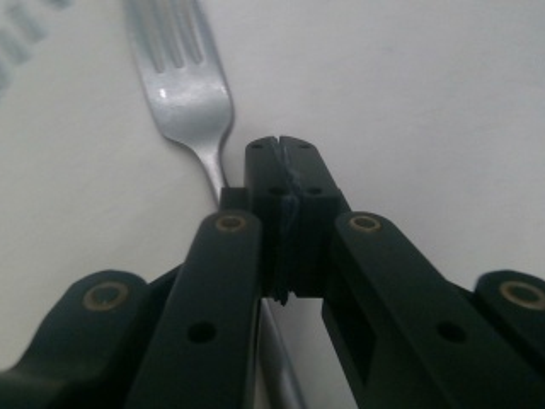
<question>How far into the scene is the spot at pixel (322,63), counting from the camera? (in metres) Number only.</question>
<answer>0.116</answer>
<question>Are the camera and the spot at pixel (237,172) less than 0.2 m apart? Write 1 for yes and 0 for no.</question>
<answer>1</answer>
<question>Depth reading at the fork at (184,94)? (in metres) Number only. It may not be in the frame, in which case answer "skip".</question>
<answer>0.107</answer>
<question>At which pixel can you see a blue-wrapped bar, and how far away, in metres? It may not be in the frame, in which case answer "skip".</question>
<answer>skip</answer>
